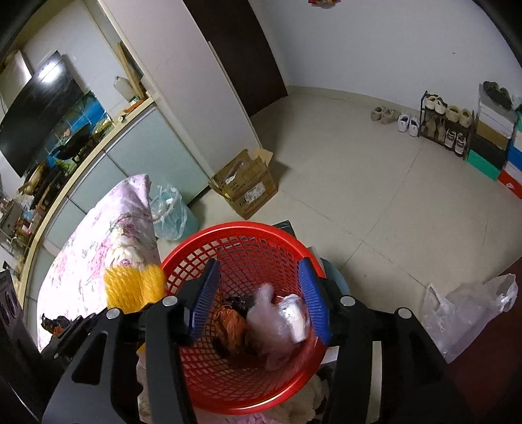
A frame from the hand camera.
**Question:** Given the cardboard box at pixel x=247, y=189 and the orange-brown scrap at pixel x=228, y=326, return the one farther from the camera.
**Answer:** The cardboard box

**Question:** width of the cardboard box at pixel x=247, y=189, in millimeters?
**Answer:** ~305 millimeters

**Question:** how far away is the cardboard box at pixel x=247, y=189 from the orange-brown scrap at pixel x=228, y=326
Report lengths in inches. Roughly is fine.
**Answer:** ~32 inches

